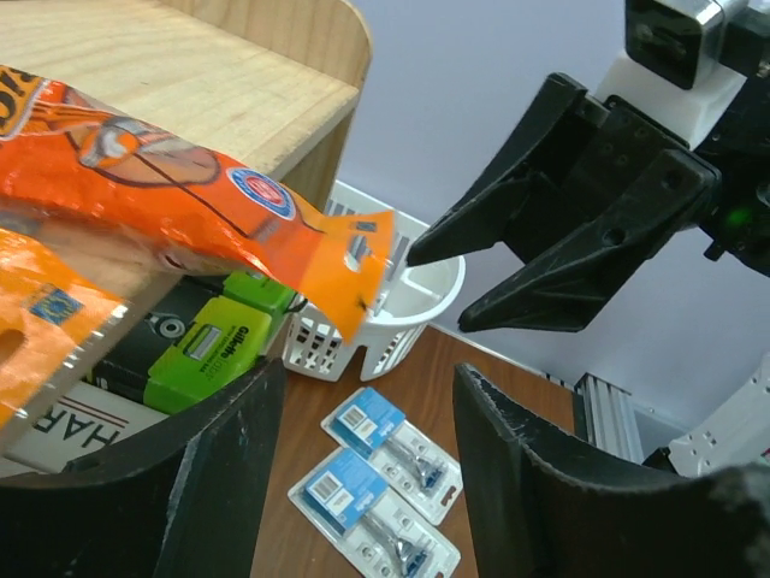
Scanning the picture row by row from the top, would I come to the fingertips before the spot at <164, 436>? yes
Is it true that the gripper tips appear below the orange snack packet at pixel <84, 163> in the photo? yes
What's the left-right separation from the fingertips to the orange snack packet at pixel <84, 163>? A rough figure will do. 3 in left
